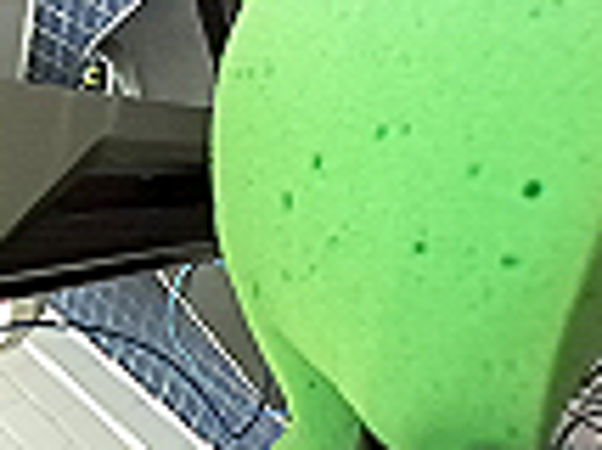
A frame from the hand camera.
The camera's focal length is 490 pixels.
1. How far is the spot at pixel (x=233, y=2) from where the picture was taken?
578 millimetres
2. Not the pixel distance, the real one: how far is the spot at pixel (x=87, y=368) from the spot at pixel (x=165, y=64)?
909 millimetres
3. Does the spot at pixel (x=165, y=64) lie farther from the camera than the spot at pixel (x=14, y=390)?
No
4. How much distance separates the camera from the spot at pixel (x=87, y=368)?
1230 millimetres
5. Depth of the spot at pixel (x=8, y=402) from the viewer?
1085 millimetres
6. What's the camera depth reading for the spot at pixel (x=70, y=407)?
1121 millimetres
